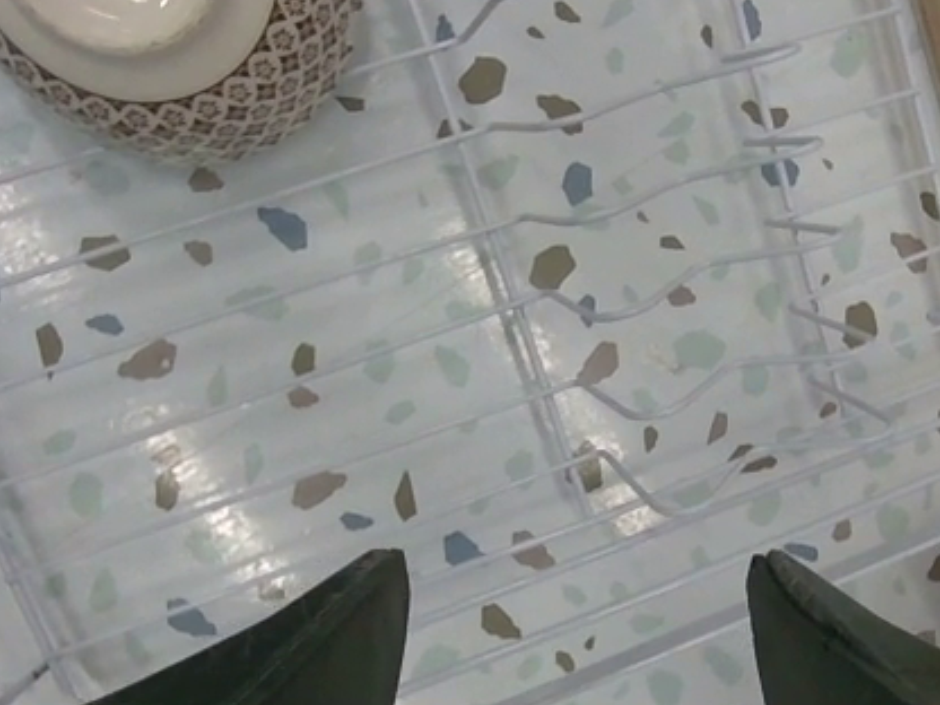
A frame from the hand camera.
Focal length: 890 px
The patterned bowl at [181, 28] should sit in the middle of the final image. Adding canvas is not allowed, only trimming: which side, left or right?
Right
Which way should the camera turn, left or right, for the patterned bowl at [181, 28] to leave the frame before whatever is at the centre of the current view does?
Right
